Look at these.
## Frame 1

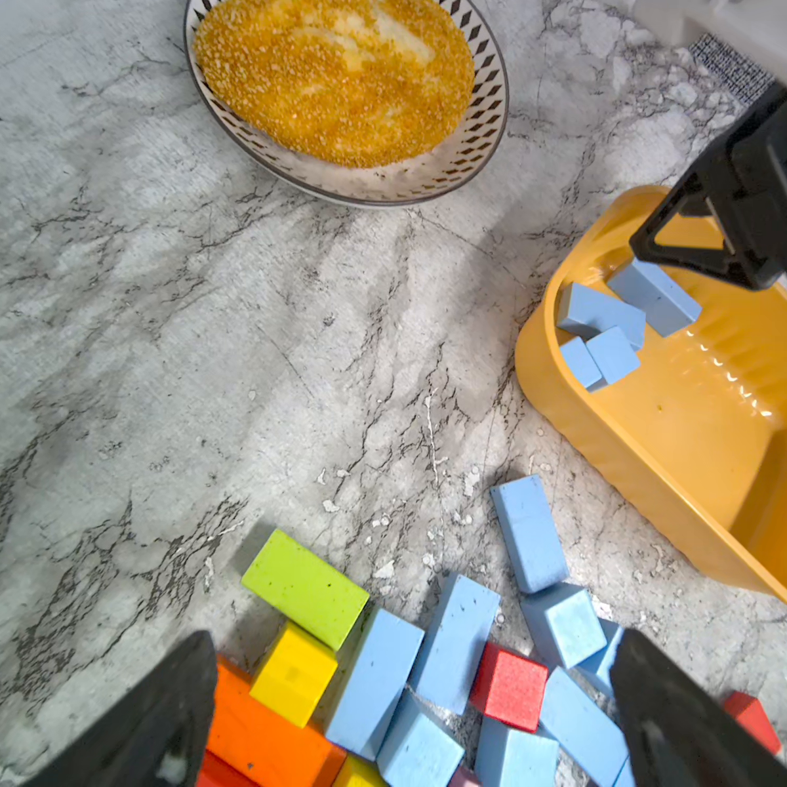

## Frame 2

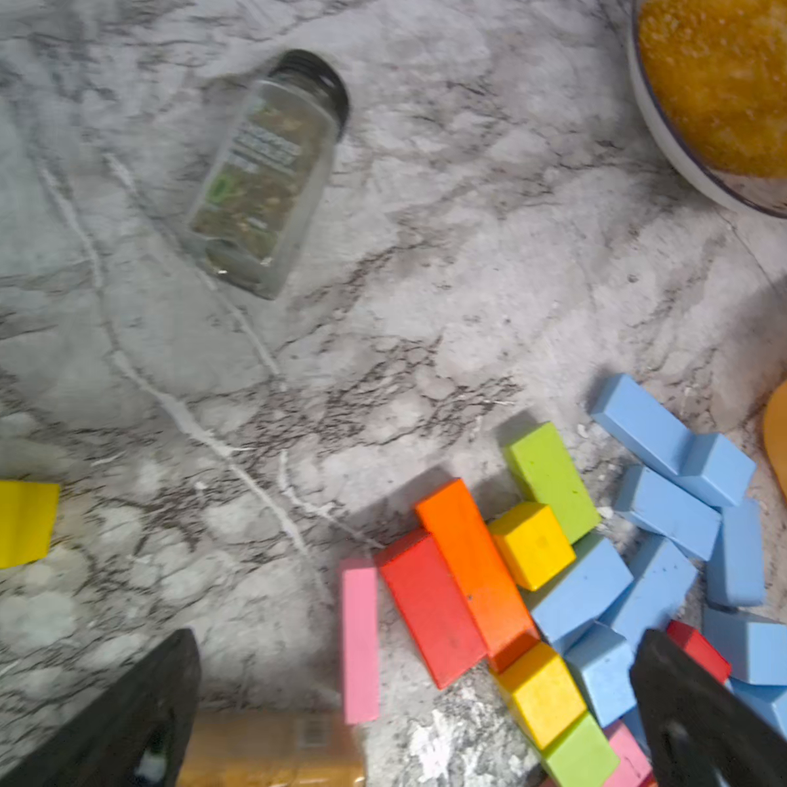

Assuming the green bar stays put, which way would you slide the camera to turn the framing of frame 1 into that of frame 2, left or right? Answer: Left
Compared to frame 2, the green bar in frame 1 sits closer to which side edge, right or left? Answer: Left
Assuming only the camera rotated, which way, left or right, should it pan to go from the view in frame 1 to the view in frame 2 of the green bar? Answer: Left
